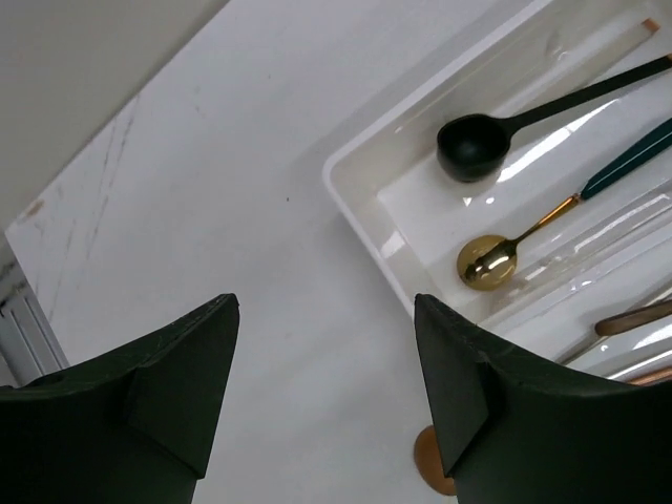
remaining stroke from the fingertips to the black spoon - 15.9 cm.
